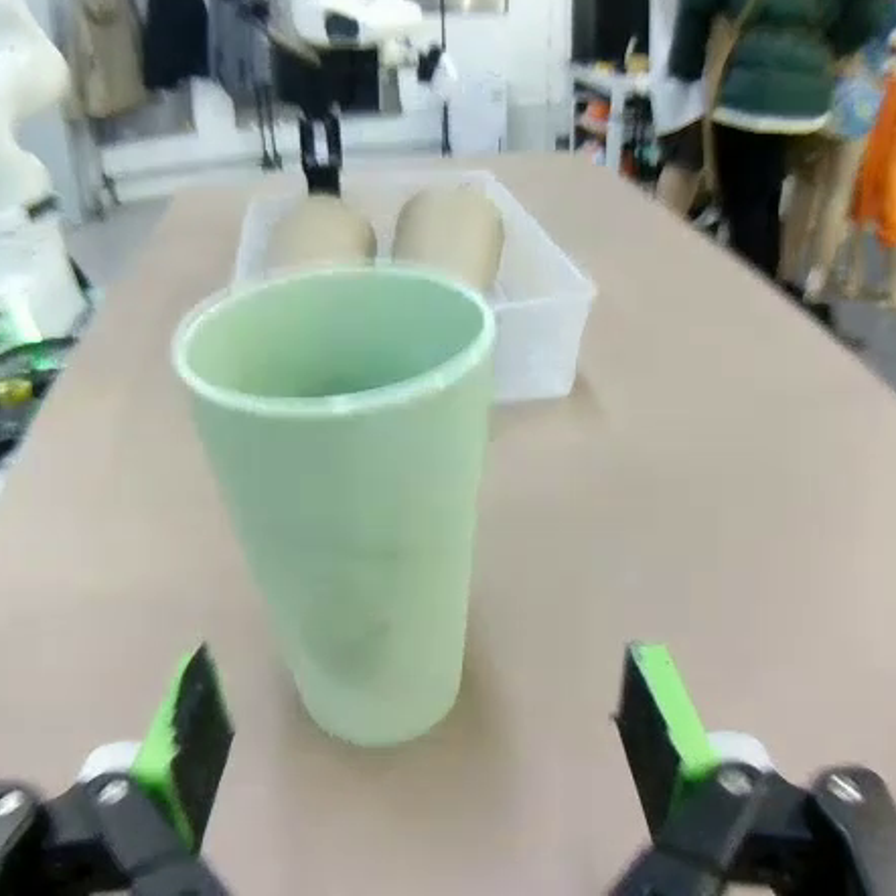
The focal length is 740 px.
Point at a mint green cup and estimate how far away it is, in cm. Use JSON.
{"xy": [282, 349], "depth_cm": 22.6}
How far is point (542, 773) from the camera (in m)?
0.25
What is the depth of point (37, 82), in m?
0.72
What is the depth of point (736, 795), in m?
0.09
